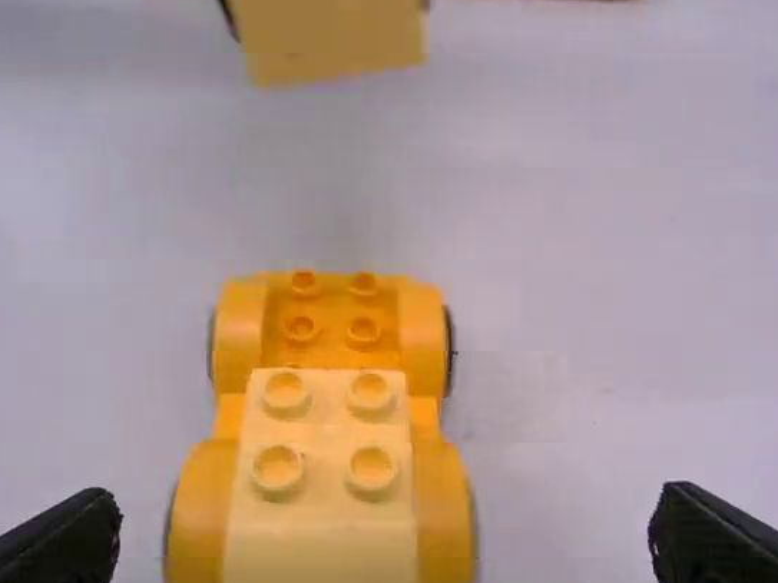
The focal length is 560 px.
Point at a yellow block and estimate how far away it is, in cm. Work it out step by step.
Location: (321, 566)
Opposite edges: (232, 508), (413, 508)
Size in the image = 413 - 232 = 181 px
True size ≈ 3.0 cm
Distance = focal length · true size / size in the image = 560 · 3.0 / 181 = 9.3 cm
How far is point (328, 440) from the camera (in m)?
0.103
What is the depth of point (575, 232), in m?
0.215
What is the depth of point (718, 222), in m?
0.226
